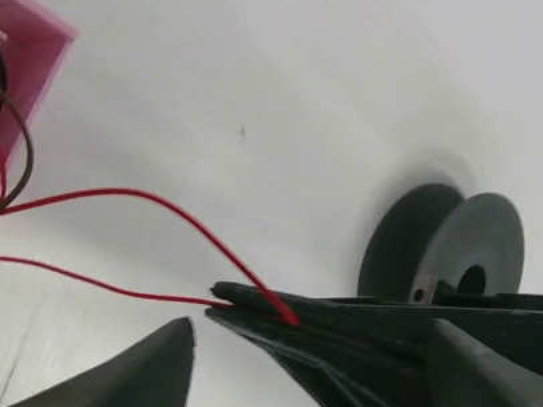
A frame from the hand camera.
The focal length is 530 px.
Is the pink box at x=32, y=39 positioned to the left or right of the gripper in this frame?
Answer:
left
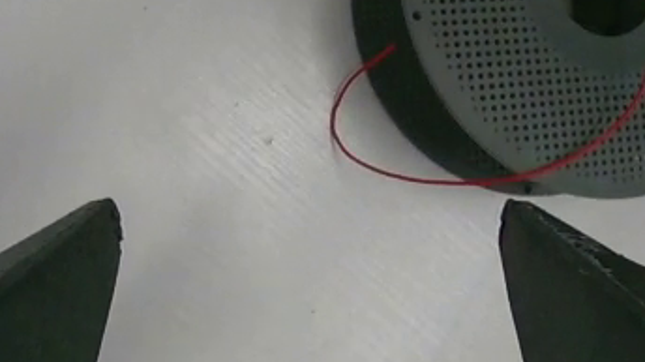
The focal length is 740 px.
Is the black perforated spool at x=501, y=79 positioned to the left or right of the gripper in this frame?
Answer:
right
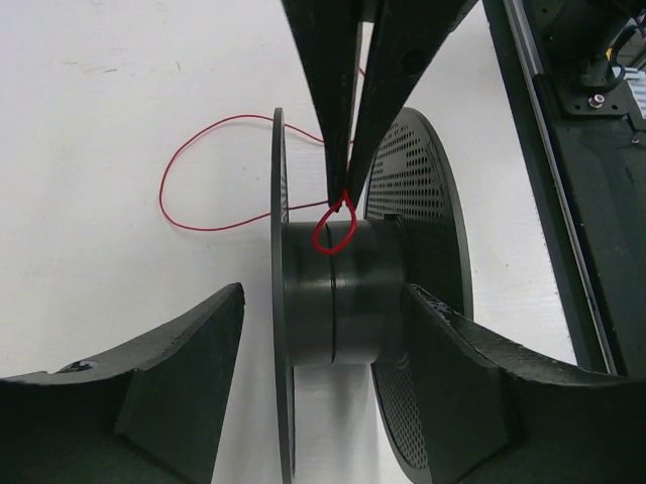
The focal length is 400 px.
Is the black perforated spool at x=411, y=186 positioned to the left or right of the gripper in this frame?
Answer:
right
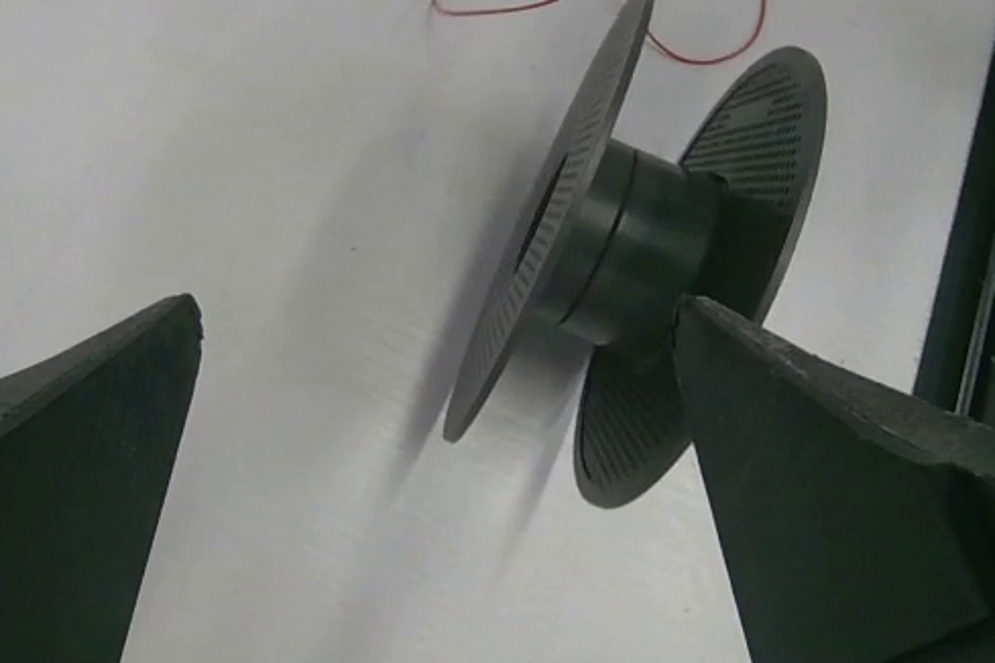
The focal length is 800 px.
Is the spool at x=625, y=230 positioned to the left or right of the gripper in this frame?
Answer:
right
